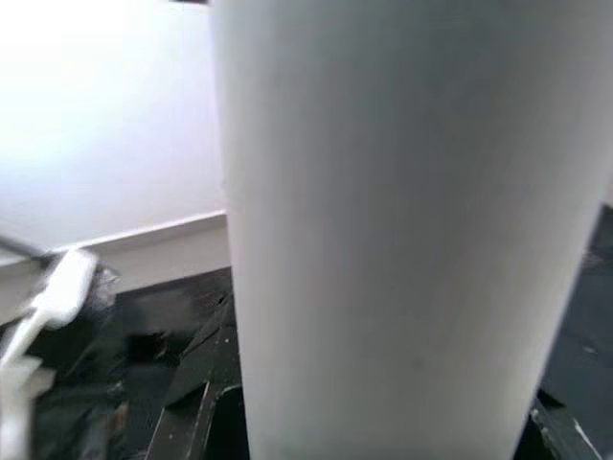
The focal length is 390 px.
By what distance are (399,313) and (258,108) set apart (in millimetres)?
31

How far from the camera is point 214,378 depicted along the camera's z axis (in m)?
0.063

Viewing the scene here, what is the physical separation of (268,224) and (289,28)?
2.3 centimetres

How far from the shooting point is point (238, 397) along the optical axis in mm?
61

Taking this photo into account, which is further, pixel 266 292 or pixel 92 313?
pixel 92 313

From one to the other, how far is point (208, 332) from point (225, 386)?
0.046ft

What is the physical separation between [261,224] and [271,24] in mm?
24

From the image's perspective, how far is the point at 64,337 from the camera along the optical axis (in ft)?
0.487

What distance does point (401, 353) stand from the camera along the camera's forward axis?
51 millimetres

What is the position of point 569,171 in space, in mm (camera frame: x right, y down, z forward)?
(30, -6, 44)

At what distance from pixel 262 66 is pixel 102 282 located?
0.151 m

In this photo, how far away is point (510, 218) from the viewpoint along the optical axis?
45 mm

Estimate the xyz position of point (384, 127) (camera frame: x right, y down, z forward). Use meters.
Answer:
(0.008, -0.010, 0.042)

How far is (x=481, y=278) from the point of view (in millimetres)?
47

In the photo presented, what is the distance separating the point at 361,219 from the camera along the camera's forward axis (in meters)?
0.046

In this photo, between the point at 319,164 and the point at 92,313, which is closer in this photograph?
the point at 319,164

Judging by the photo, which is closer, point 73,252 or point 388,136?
point 388,136

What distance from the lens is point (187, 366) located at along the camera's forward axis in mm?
67

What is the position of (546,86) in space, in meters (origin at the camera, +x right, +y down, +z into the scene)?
(0.025, -0.014, 0.040)

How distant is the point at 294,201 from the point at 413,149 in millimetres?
15

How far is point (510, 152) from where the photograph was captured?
4.2cm
